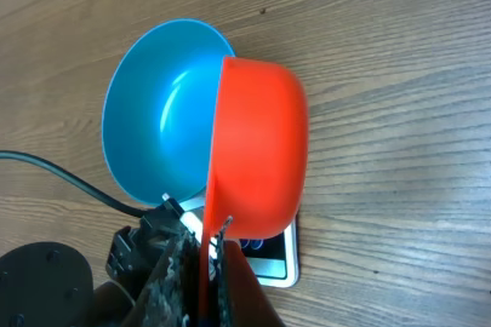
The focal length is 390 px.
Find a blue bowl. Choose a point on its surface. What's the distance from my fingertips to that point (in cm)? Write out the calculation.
Where the fingertips would meet: at (214, 259), depth: about 9.5 cm
Blue bowl: at (163, 91), depth: about 42.5 cm
Ahead = object depth - fingertip depth = 42.5 - 9.5 = 33.0 cm
Right of the fingertips: about -5.6 cm
Down from the fingertips: about -6.1 cm
Straight-line distance = sqrt(ahead^2 + right^2 + down^2) = sqrt(33.0^2 + (-5.6)^2 + (-6.1)^2) = 34.0 cm
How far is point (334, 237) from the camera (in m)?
0.338
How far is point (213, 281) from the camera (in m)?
0.077
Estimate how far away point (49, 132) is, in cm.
63.5
